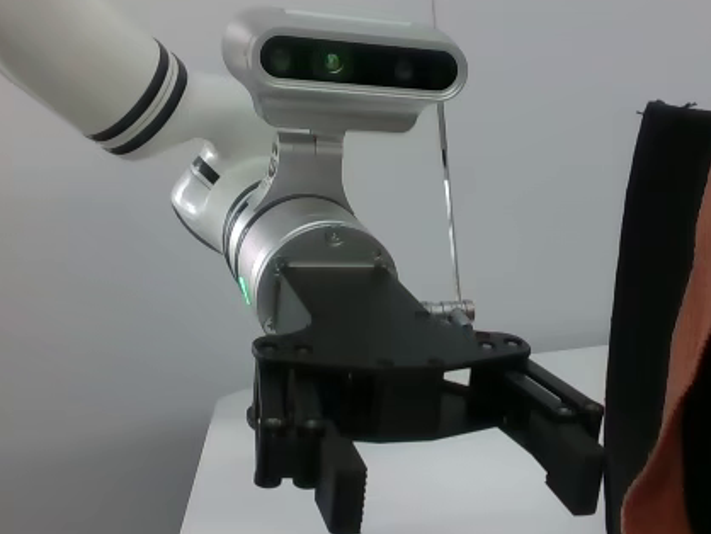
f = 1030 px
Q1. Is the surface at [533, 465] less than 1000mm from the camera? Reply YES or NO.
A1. YES

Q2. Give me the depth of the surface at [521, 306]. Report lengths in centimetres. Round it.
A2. 84cm

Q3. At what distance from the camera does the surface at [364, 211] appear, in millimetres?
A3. 823mm

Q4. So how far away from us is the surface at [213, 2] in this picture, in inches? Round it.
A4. 31in

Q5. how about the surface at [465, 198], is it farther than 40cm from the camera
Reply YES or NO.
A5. YES

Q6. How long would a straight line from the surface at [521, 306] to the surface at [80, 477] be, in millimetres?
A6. 380mm

